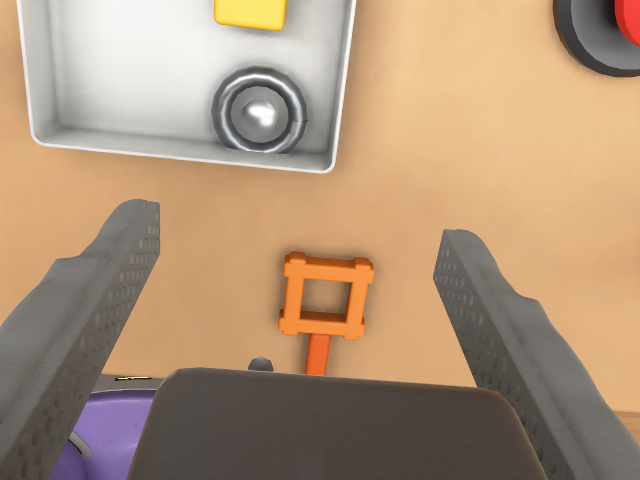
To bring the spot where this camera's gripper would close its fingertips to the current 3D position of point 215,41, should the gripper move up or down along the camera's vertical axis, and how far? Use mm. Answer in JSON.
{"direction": "up", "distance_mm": 149}

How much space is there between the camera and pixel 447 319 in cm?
54.9

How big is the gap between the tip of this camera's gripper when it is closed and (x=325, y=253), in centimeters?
34.7

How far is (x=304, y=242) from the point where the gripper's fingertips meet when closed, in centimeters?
34.1

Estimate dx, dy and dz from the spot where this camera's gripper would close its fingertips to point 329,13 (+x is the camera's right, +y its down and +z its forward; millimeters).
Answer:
(12, -168, 257)

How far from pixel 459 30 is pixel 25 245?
0.404 m

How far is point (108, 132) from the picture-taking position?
45.4cm

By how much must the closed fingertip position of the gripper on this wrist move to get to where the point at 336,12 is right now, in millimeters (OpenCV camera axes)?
(18, -168, 257)

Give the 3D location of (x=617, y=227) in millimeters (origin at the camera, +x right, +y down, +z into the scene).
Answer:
(264, -11, 511)

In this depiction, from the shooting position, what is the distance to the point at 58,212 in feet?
1.612

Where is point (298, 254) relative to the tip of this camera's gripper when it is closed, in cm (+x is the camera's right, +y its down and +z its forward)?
(-1.3, 1.2, 33.7)

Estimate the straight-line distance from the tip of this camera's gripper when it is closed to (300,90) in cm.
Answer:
29.4

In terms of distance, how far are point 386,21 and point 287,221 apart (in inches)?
7.11

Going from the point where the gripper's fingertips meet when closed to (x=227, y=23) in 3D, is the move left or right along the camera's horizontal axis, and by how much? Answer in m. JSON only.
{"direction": "left", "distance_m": 0.057}

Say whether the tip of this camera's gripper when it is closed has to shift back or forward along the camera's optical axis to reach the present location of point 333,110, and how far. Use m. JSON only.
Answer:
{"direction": "forward", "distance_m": 0.283}

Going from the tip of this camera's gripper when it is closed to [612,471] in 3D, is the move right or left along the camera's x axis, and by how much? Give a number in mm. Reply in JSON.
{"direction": "right", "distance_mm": 50}

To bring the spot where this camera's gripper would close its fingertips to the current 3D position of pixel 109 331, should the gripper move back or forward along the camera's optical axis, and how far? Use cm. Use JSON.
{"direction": "back", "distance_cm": 4.8}

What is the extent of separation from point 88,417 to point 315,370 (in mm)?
326

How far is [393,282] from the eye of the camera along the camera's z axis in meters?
0.530

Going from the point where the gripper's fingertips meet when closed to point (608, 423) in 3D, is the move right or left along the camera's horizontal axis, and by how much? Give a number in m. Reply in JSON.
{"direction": "right", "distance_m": 0.054}
